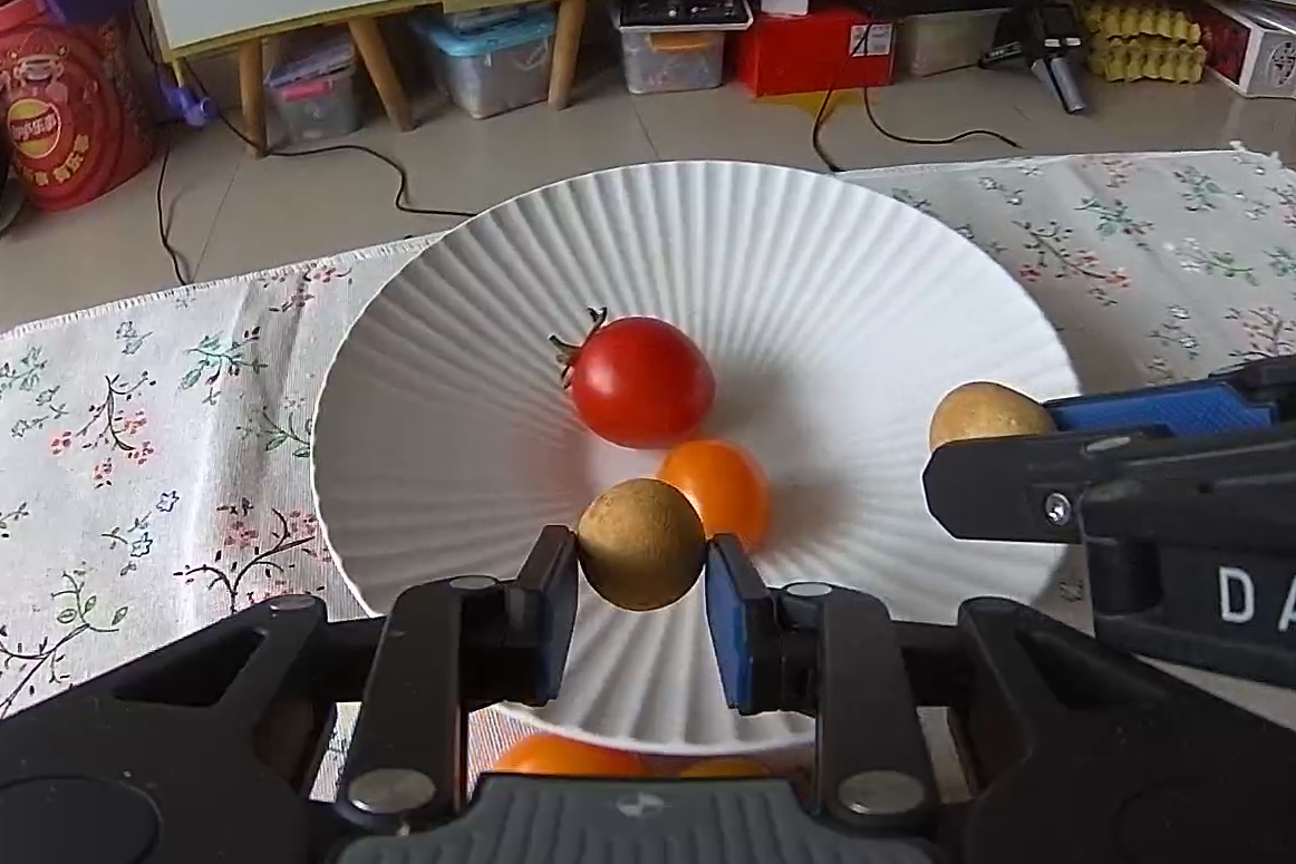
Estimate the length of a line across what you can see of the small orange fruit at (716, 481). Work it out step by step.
True span ≈ 3.2 cm
Edges: (685, 444), (765, 538)
Span in pixels = √((765 - 685)² + (538 - 444)²) = 123 px
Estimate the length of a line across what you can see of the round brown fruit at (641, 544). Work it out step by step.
True span ≈ 2.4 cm
Edges: (612, 486), (671, 604)
Span in pixels = √((671 - 612)² + (604 - 486)²) = 132 px
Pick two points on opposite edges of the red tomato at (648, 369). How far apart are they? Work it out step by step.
True span ≈ 4.0 cm
Edges: (574, 411), (695, 344)
Span in pixels = √((695 - 574)² + (411 - 344)²) = 138 px
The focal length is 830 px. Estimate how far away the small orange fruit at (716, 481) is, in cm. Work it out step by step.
Depth = focal length × true span / span in pixels = 830 × 3.2 / 123 = 21.6 cm
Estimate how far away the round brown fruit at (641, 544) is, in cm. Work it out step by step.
Depth = focal length × true span / span in pixels = 830 × 2.4 / 132 = 15.1 cm
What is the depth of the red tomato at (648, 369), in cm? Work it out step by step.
Depth = focal length × true span / span in pixels = 830 × 4.0 / 138 = 24.1 cm
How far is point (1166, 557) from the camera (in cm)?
7.2
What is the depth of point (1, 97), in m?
0.915
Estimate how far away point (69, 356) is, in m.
0.301
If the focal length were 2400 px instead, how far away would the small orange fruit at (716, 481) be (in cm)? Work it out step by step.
Depth = focal length × true span / span in pixels = 2400 × 3.2 / 123 = 62.4 cm
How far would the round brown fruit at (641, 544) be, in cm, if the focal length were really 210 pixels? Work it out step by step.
Depth = focal length × true span / span in pixels = 210 × 2.4 / 132 = 3.8 cm
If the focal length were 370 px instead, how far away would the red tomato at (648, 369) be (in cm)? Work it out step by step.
Depth = focal length × true span / span in pixels = 370 × 4.0 / 138 = 10.7 cm
